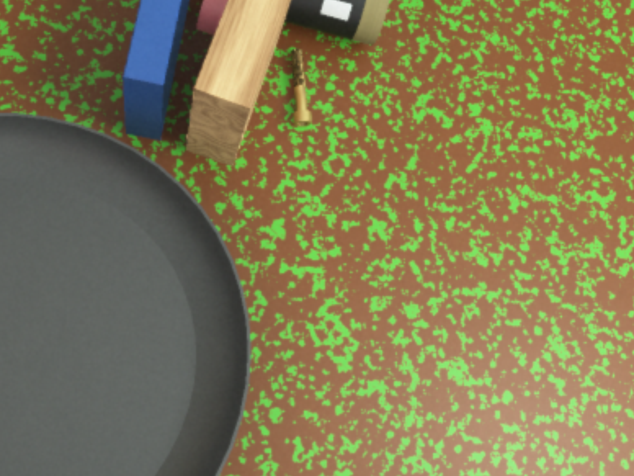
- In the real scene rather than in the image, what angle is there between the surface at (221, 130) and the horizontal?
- 90 degrees
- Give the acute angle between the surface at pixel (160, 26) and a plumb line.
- 90 degrees
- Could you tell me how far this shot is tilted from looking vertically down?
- 19 degrees
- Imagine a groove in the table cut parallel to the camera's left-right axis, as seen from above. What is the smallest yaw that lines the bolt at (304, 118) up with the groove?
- 85 degrees
